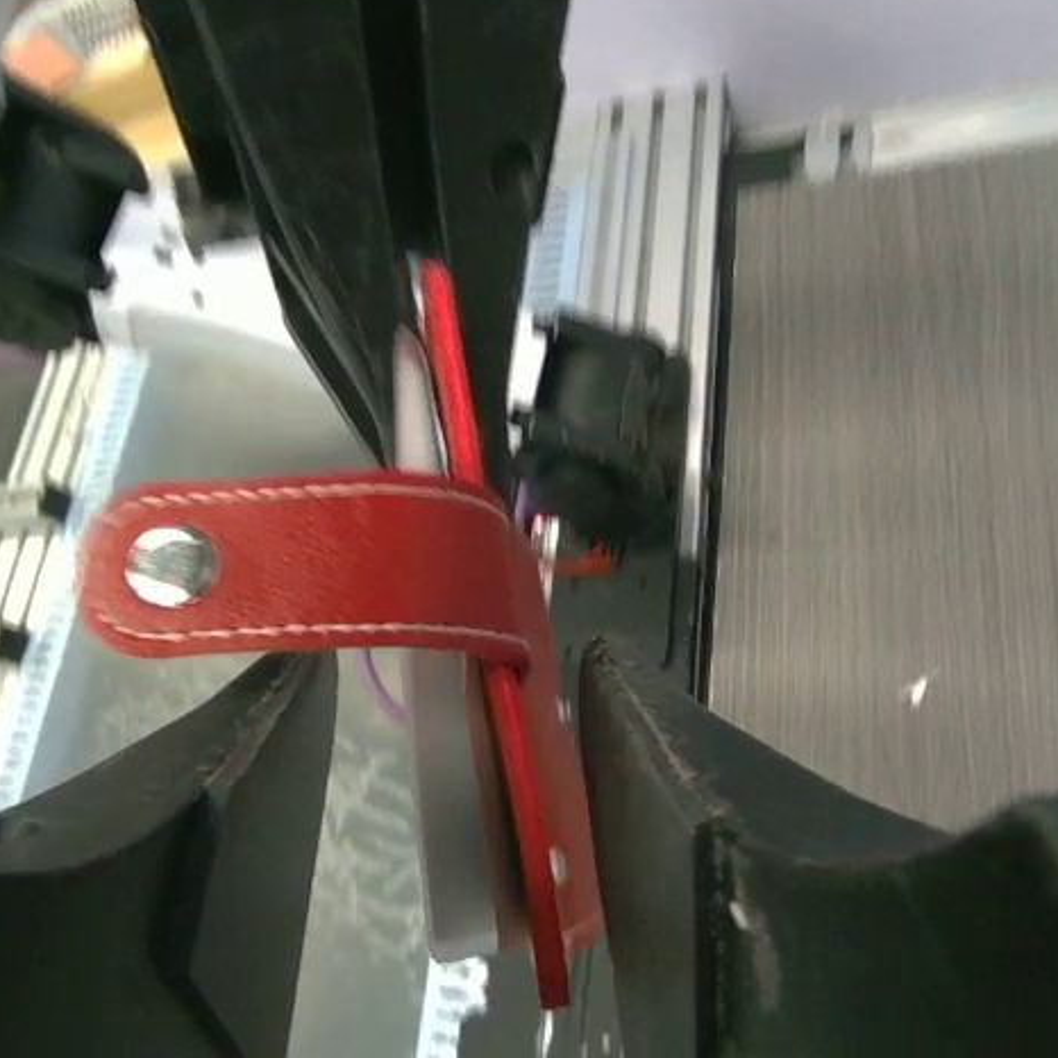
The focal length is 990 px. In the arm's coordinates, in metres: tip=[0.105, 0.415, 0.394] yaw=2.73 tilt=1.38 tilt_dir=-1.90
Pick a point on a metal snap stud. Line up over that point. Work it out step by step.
Metal snap stud: pixel (173, 557)
Going straight down, the gripper lands at: (451, 644)
Error right in the image ≈ -0.013 m
Error up in the image ≈ -0.006 m, after correcting for the viewing angle (in raw pixels, the point is above the landing spot)
Image right, in the arm's axes = (cos(yaw), sin(yaw)) = (cos(2.73), sin(2.73)) = (-0.916, 0.400)
Image up, in the arm's axes = (-sin(yaw), cos(yaw)) = (-0.400, -0.916)
Move = error right × image right + error up × image up = -0.013 × (-0.916, 0.400) + (-0.006) × (-0.400, -0.916) = (0.014, 0.000) m
Target = tip + move = (0.105, 0.415) + (0.014, 0.000) = (0.119, 0.415) m
Length of the move = √(0.014² + 0.000²) = 0.014 m
Lined up before the move (within 0.02 m)? 0.014 < 0.02, so yes
